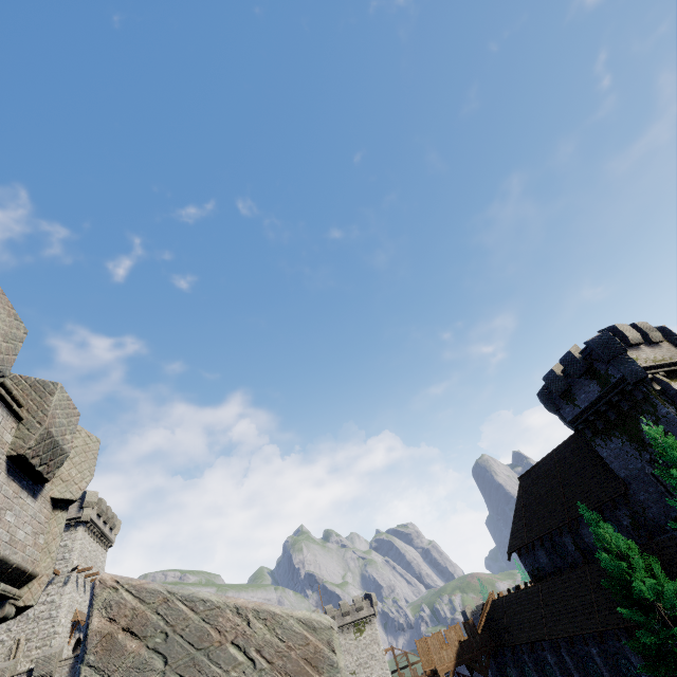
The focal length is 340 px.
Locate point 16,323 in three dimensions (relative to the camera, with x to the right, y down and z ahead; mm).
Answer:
(-6144, -293, 6457)

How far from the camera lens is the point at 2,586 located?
640 cm

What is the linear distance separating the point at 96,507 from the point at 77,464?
42600 mm

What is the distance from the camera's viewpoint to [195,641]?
67.4 inches

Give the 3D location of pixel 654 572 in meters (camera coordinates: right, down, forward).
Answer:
(16.35, 12.13, 17.53)

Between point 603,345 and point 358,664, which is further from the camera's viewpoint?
point 358,664

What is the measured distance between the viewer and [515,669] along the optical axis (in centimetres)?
2983

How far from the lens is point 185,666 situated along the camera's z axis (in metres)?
1.64

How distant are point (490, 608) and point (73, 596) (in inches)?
1681

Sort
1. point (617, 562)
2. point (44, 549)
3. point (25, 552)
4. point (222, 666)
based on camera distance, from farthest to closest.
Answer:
point (617, 562) > point (44, 549) > point (25, 552) > point (222, 666)

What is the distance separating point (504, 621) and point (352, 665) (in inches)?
1402

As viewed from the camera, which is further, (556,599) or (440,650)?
(440,650)

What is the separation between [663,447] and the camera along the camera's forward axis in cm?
1648

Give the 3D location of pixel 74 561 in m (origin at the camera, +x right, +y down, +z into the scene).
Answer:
(-27.92, 23.56, 35.81)

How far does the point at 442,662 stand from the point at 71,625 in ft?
118

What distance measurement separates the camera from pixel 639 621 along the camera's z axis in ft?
53.5

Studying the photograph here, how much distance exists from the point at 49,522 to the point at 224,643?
9300 mm

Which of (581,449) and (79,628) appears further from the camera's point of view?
(79,628)

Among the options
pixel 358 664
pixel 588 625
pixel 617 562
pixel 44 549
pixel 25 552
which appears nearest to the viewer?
pixel 25 552

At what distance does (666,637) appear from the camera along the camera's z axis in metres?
16.0

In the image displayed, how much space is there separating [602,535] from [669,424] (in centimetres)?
824

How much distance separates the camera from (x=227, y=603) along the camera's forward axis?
72.5 inches

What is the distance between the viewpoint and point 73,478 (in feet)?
28.6
